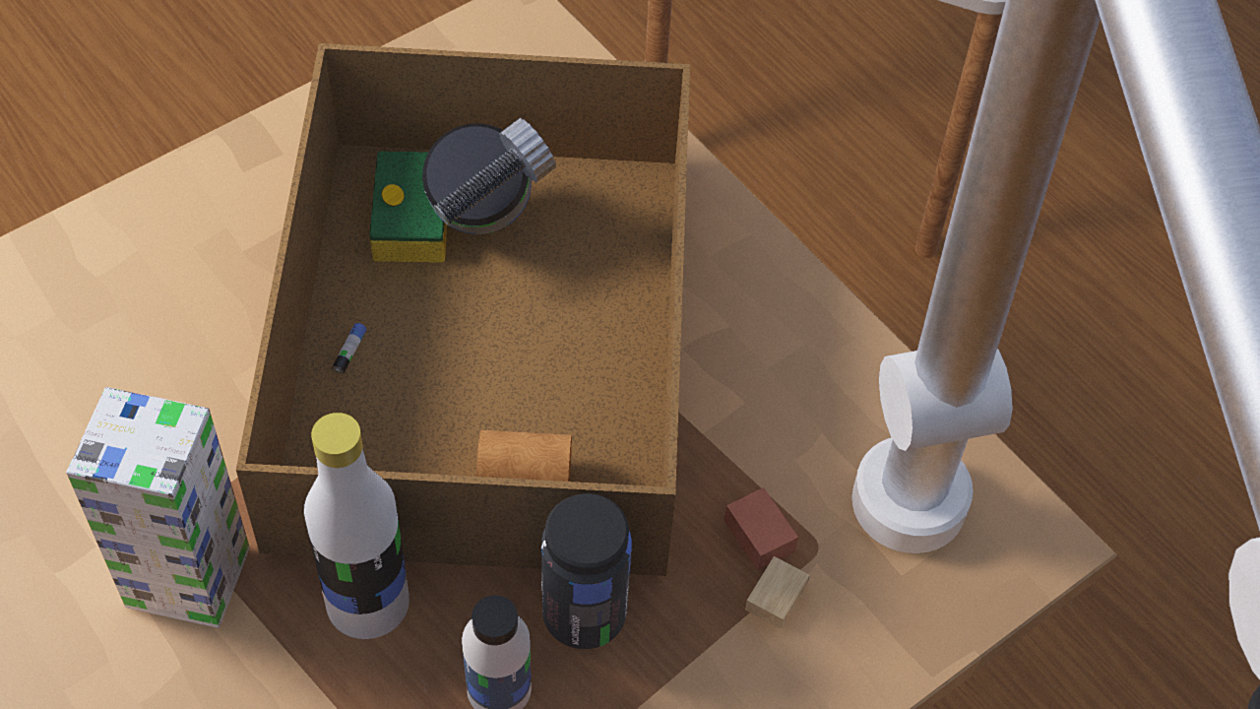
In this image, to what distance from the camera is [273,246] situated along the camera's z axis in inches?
58.52

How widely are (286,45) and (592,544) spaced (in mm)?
1461

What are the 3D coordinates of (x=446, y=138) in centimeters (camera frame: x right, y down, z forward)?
(-14.7, -17.3, 144.0)

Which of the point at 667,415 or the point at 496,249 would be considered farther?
the point at 496,249

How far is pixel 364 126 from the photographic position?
1.526m

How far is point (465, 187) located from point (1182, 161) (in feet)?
2.336

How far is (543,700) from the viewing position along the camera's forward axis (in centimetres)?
126.9

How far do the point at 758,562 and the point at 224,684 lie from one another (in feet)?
1.285

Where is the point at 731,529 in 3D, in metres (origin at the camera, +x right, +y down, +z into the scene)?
(0.076, 0.131, 1.347)

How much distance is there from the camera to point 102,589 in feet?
4.284

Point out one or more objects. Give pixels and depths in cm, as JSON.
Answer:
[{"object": "bottle", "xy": [496, 656], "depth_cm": 118.7}, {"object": "jar", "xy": [586, 571], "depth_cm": 119.3}]

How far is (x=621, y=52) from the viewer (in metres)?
2.488

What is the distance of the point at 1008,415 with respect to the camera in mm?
1222

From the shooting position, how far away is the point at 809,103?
2.447 m

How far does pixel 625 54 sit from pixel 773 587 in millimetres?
1319

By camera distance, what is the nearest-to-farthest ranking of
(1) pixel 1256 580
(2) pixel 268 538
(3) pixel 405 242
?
(1) pixel 1256 580
(2) pixel 268 538
(3) pixel 405 242

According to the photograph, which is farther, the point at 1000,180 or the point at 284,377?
the point at 284,377

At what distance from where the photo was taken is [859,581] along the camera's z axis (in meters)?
1.331
